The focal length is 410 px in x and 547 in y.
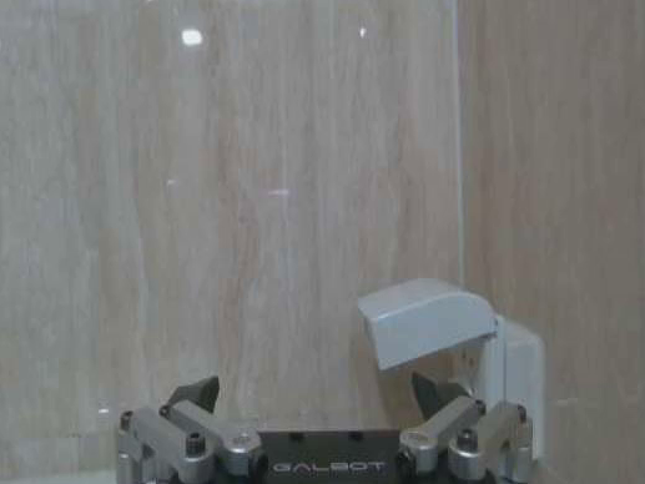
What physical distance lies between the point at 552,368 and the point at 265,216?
0.995 ft

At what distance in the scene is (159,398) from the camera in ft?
1.441

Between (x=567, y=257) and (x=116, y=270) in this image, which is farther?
(x=116, y=270)

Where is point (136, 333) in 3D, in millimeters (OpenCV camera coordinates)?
(-210, 78, 444)

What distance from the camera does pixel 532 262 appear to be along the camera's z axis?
0.395m

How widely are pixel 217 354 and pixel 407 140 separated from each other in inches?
11.15

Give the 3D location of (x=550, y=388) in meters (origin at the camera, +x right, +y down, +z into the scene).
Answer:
(0.203, 0.098, 0.365)

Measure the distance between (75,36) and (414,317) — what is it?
0.443 metres

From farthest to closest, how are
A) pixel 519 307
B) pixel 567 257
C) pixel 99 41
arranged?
pixel 99 41 > pixel 519 307 > pixel 567 257

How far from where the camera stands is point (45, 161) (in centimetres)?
45.0

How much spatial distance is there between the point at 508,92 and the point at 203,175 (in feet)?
1.093

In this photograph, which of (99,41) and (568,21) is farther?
(99,41)

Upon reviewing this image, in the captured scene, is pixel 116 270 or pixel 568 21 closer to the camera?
pixel 568 21

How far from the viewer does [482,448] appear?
11.8 cm

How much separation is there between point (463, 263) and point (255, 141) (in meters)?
0.259

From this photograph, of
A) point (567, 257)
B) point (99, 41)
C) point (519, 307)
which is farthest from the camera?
point (99, 41)

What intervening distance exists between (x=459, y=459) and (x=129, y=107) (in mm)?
463

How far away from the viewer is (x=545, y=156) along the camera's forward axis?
1.233 ft

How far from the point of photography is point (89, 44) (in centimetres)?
46.0

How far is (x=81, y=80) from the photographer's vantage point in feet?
1.503

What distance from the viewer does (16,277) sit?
0.436 m

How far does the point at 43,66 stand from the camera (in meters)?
0.455

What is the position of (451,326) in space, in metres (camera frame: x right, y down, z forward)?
(0.102, 0.051, 0.327)
